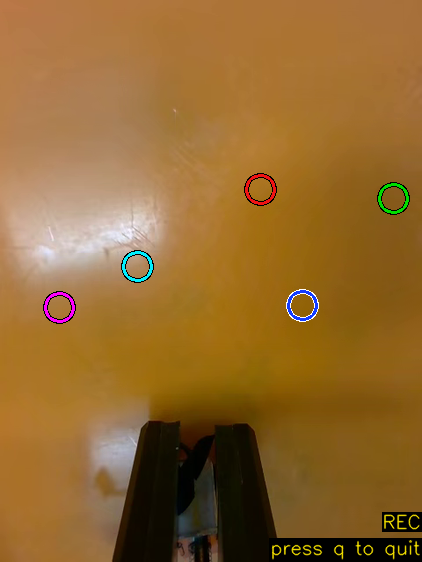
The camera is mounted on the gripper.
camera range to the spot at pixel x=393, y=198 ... 85mm
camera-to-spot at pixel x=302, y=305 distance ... 93mm
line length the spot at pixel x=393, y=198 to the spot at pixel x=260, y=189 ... 33mm
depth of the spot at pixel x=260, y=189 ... 87mm
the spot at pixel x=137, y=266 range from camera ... 94mm
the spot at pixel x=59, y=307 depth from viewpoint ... 98mm
